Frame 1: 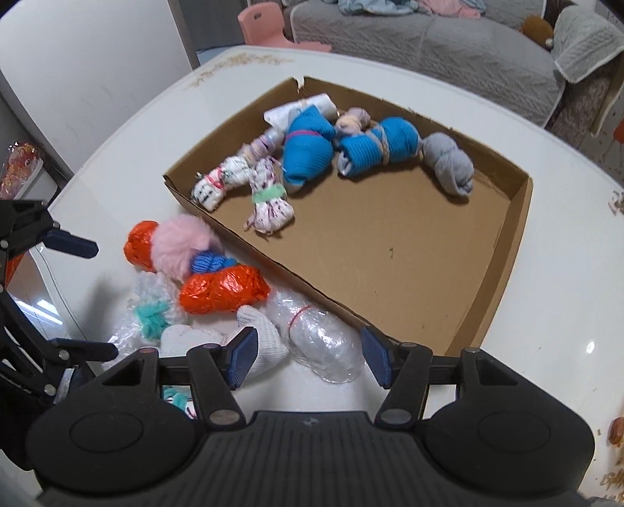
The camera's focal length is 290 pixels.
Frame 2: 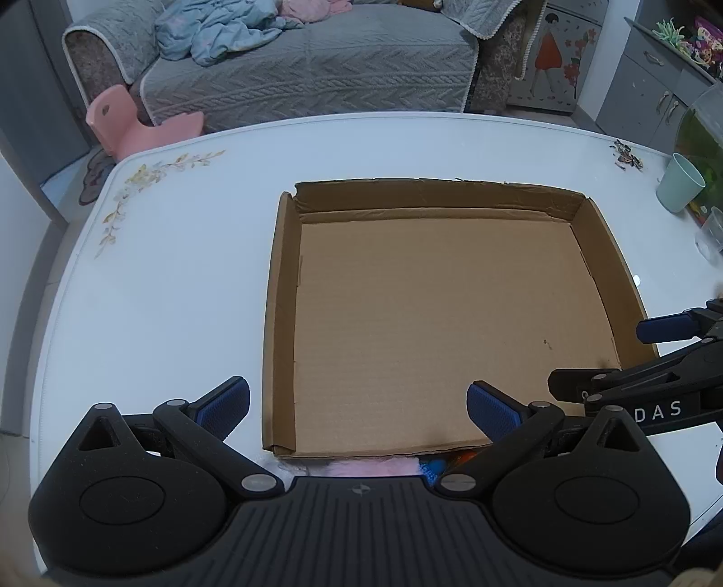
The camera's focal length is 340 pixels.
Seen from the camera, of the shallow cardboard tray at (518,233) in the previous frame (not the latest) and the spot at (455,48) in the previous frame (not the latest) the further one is the spot at (455,48) in the previous frame (not the latest).
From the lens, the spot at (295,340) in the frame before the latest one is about 170 millimetres away.
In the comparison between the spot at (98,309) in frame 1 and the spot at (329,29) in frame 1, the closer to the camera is the spot at (98,309) in frame 1.
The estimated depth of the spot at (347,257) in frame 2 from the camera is 317 millimetres.
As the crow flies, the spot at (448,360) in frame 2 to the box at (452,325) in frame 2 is 32 millimetres.
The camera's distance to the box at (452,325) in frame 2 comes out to 285 millimetres.
